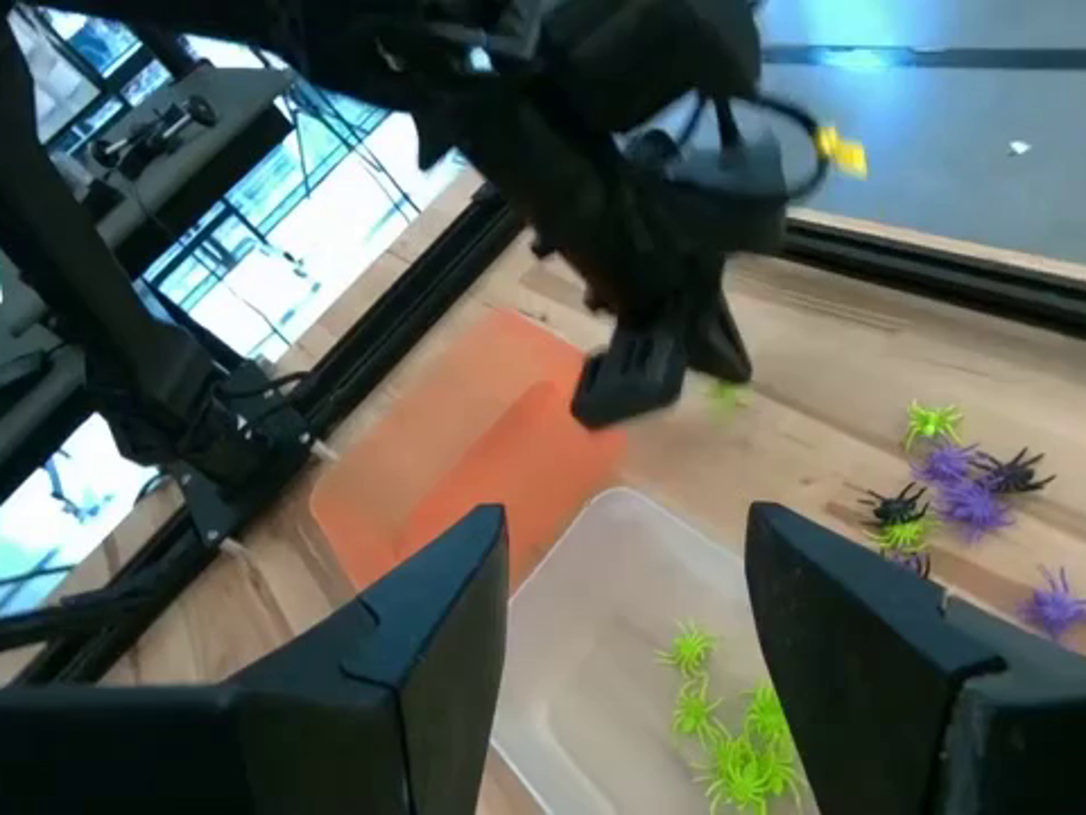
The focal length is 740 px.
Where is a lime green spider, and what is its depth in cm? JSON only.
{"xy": [697, 723], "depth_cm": 33.8}
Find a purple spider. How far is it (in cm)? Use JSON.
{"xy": [974, 508], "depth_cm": 33.2}
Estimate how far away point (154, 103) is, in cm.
105.8
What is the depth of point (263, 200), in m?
3.15
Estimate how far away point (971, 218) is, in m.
1.53
